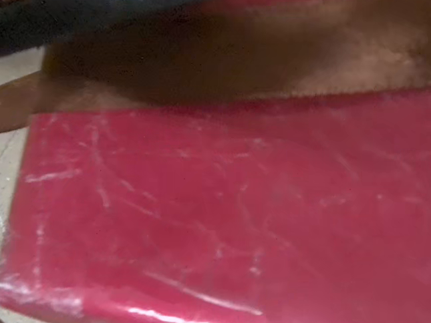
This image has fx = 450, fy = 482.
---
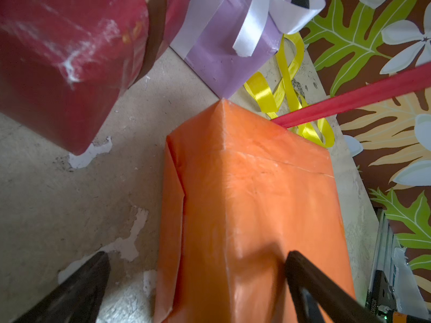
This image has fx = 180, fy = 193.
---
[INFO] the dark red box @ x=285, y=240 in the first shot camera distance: 88 millimeters.
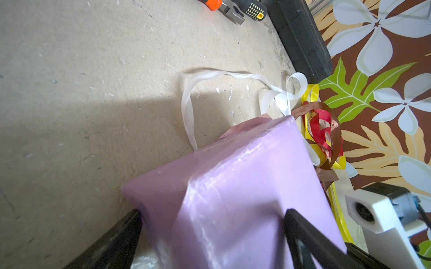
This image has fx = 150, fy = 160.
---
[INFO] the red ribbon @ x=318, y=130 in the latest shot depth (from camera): 386 millimeters.
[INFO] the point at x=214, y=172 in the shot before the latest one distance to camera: 98 millimeters.
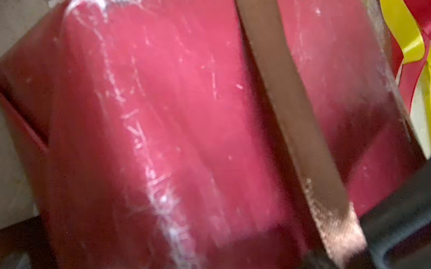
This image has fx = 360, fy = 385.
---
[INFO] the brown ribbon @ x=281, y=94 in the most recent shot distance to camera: 104 millimeters.
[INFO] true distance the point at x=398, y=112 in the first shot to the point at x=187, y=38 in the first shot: 53 millimeters.
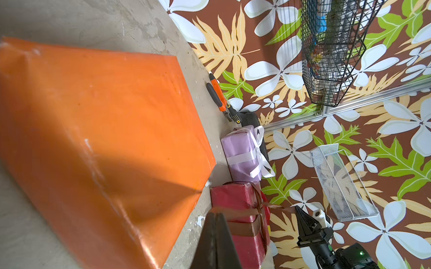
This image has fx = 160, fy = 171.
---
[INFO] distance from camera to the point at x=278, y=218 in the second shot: 110 millimeters.
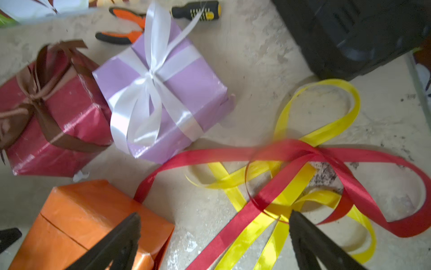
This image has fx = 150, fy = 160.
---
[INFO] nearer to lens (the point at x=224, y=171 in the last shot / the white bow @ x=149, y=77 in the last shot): The white bow @ x=149, y=77 in the last shot.
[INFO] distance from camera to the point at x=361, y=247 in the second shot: 390 millimeters.
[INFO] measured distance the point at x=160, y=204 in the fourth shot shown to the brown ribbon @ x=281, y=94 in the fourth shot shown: 47 millimeters.
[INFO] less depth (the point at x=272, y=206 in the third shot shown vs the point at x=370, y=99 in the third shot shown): The point at x=272, y=206 in the third shot shown.
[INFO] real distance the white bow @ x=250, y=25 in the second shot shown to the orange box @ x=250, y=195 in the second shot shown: 128 millimeters.
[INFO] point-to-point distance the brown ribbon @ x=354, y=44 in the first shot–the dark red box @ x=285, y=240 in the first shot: 40 millimeters.
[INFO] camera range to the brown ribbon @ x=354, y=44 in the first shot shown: 96 millimeters.
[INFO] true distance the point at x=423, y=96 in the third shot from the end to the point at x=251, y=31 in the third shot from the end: 344 millimeters.
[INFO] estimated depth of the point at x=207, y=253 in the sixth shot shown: 213 millimeters.
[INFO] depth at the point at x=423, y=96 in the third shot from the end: 386 millimeters.
